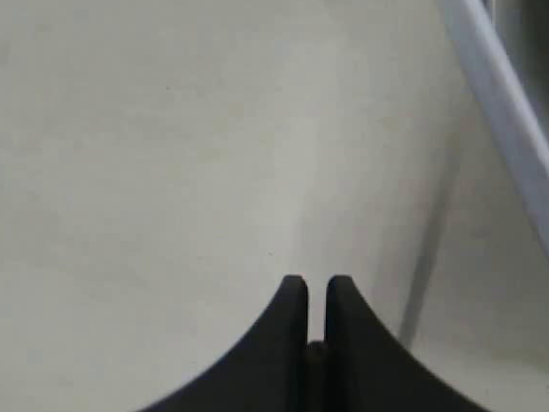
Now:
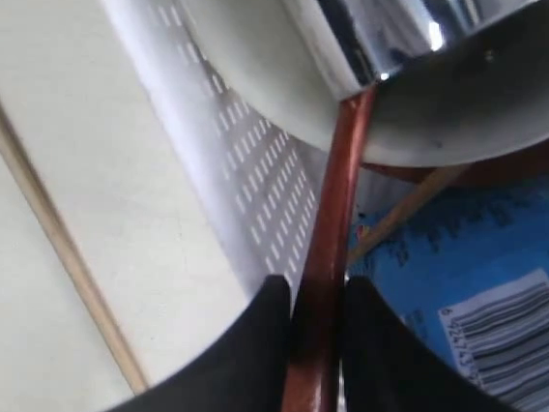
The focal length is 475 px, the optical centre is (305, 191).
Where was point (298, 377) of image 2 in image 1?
moved
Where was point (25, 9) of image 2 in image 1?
[291, 140]
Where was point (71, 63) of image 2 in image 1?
[327, 183]
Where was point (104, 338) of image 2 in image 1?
out of view
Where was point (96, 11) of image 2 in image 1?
[355, 136]
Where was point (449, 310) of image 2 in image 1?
out of view
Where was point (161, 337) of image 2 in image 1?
out of view
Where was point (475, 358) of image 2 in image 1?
out of view
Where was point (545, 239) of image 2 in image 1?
out of view
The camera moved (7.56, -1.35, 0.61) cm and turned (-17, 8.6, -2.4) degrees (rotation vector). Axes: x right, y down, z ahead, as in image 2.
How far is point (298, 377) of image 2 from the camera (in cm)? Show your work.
Same point in image 1: it moved, so can't triangulate
Depth: about 10.2 cm
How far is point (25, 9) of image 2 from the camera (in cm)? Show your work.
Same point in image 1: (291, 140)
Lens distortion: small
Corrected for the turn = (291, 140) rotated by (17, -8.6, 2.4) degrees = (220, -17)
Disparity in x = 220 - 25 = 195 px
Pixels from centre = 220 - 305 = -85 px
Depth = (focal length * move right - pixels from centre * move ahead) / disparity = (475 * 7.56 - (-85) * 0.61) / 195 = (3591 - (-51.85)) / 195 = 3642.85 / 195 = 18.7 cm
